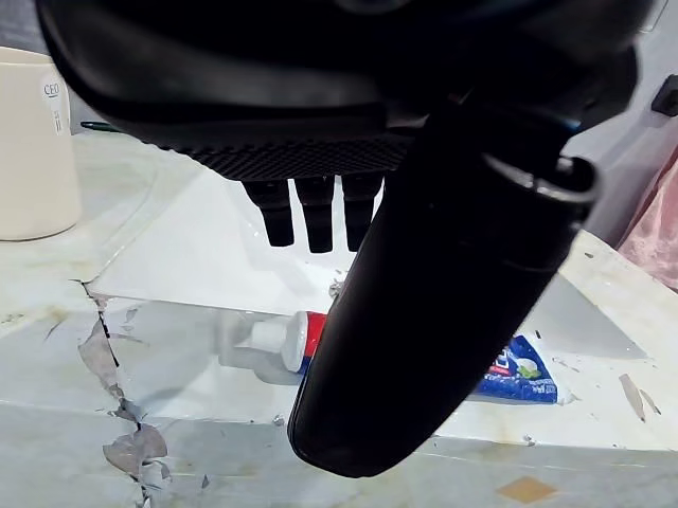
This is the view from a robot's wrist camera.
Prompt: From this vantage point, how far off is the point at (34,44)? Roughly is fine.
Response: 44 cm.

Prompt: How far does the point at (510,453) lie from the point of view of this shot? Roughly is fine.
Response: 19 cm.

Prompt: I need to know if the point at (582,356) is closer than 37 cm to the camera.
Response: Yes.

